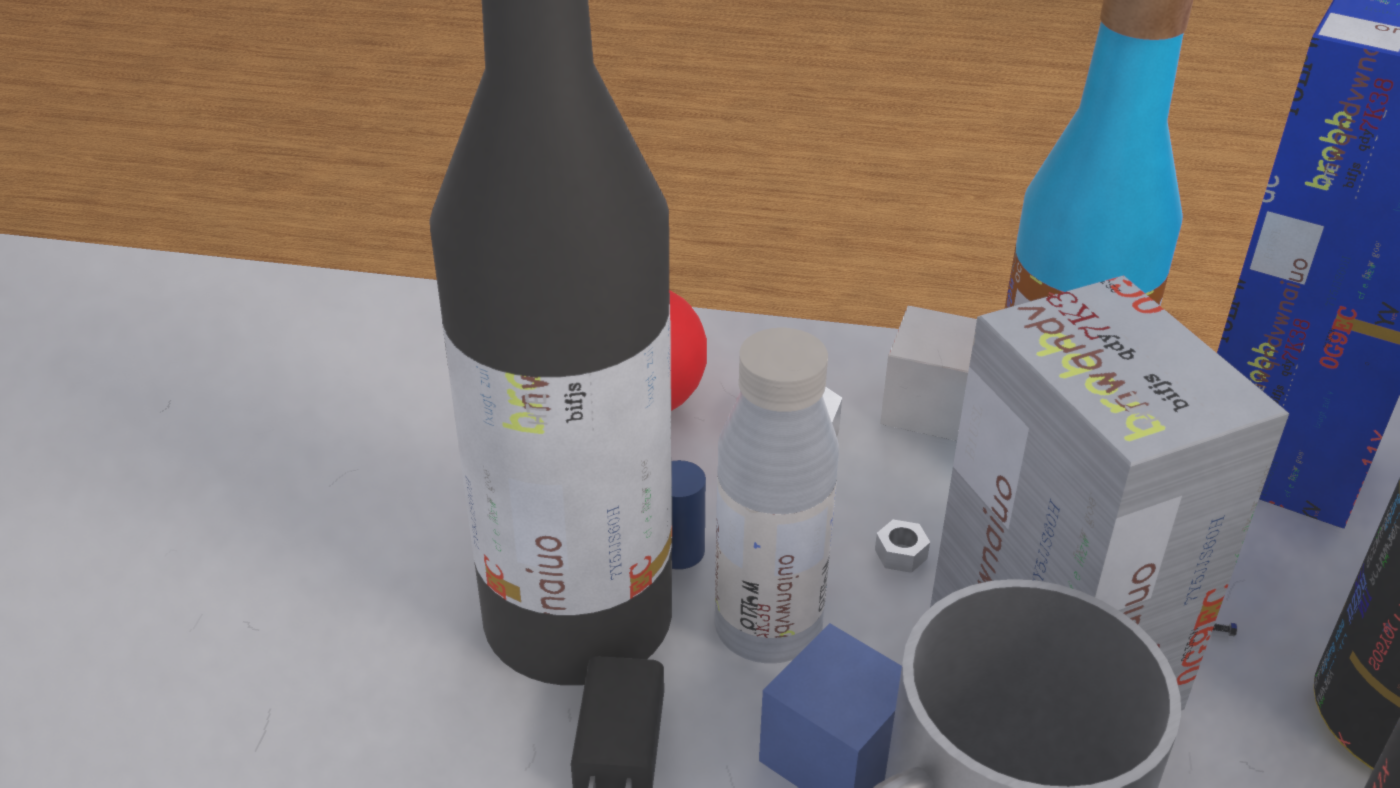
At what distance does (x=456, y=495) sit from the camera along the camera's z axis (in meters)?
0.619

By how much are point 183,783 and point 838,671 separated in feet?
0.775

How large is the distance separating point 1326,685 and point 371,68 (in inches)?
82.63

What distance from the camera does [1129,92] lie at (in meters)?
0.501

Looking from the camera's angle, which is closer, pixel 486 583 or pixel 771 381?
pixel 771 381

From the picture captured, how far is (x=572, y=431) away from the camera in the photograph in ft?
1.502

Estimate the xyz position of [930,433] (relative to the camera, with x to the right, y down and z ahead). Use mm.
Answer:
(106, 18, 651)

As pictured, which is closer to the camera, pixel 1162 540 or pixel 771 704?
pixel 1162 540

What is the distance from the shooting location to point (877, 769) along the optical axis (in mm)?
493

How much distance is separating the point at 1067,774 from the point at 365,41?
221.2 centimetres

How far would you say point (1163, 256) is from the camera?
21.06 inches

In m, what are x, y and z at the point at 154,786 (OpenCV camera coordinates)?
(-0.194, 0.139, 0.501)

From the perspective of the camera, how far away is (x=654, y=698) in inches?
19.95

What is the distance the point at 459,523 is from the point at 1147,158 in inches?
12.39

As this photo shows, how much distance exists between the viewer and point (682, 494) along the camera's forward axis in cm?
56.0

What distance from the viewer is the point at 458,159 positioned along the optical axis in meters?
0.426

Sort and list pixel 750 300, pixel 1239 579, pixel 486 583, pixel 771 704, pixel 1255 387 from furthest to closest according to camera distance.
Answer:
pixel 750 300 > pixel 1239 579 > pixel 486 583 > pixel 771 704 > pixel 1255 387
